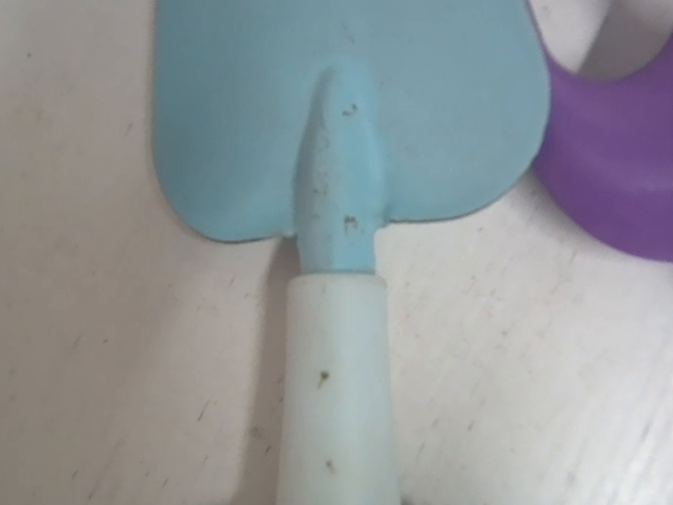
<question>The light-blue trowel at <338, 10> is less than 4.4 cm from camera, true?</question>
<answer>No.</answer>
